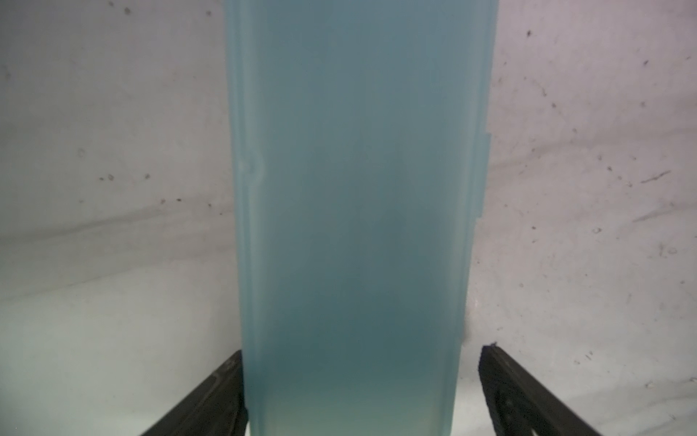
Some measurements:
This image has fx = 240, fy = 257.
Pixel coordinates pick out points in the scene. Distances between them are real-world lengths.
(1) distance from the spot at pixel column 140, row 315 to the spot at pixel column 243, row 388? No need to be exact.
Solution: around 4cm
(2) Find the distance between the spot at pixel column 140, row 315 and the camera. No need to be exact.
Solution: around 9cm
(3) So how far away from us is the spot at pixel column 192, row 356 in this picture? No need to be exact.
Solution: around 9cm
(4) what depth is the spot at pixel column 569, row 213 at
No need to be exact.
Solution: around 9cm
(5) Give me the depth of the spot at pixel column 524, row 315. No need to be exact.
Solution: around 10cm
